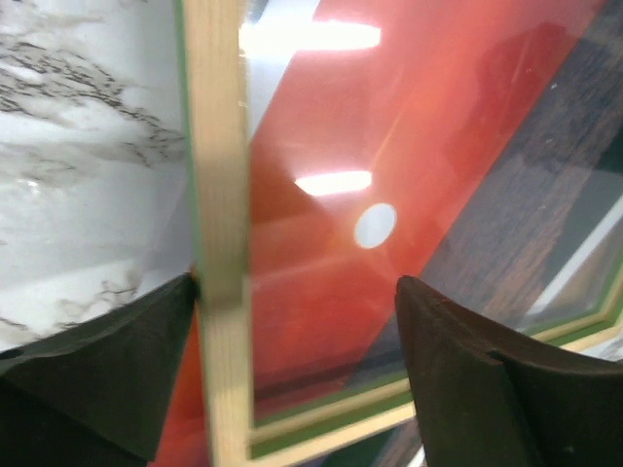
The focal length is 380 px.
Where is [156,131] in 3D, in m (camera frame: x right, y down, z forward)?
(-0.060, -0.040, 0.143)

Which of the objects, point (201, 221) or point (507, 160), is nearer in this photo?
point (201, 221)

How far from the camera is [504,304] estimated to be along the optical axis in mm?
285

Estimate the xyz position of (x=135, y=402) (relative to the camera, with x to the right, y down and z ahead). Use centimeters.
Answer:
(-4.7, 4.3, 9.9)

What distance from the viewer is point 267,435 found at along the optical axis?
19.6 centimetres

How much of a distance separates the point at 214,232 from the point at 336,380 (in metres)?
0.15

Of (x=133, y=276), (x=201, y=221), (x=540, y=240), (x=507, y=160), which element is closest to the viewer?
(x=201, y=221)

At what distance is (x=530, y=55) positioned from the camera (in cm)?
18.3

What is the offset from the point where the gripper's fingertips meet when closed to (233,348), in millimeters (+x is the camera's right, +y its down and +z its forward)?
(-26, 25, 1)

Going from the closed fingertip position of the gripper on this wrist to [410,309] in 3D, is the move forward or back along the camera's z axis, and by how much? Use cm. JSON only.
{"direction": "back", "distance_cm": 2.0}

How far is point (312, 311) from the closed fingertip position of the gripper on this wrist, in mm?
59

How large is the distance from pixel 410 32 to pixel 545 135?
11.4 centimetres

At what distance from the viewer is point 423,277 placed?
23.0cm

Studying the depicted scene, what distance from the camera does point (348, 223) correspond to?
0.613 feet

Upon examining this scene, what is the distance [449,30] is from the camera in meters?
0.16

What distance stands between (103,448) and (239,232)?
7.0 centimetres

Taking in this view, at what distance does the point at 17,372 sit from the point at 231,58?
0.09 meters

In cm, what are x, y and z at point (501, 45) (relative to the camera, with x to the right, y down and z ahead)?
(8.7, -8.9, 17.4)

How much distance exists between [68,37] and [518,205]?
0.24 meters

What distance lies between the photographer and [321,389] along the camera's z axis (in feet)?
0.76

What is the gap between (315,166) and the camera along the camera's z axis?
0.543ft

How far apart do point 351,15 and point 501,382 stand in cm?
13.3

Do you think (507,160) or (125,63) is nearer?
(125,63)

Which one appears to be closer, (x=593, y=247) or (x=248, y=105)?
(x=248, y=105)

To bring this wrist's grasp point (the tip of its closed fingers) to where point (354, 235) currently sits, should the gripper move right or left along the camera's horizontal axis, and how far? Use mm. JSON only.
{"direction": "right", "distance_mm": 27}

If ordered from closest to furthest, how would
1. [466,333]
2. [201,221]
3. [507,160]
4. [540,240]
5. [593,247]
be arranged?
[466,333] → [201,221] → [507,160] → [540,240] → [593,247]

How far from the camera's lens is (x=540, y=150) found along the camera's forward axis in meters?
0.22
